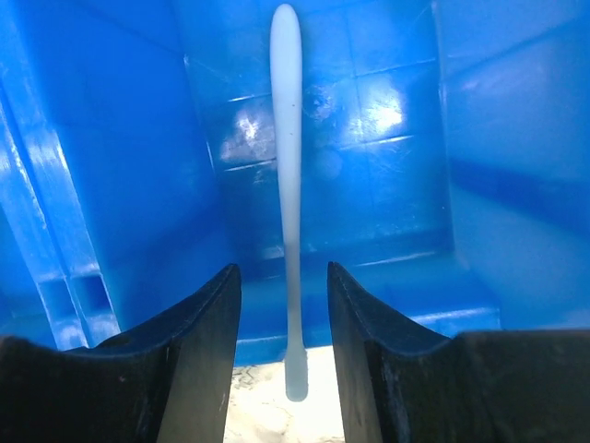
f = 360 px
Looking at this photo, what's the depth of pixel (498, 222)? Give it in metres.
0.142 m.
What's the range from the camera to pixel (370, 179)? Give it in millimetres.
195 mm.
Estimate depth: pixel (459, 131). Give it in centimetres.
16.6 cm.
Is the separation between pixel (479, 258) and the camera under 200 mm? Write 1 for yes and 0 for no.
1
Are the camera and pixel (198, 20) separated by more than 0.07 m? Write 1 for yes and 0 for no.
1
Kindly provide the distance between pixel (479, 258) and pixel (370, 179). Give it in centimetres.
6.7 cm.
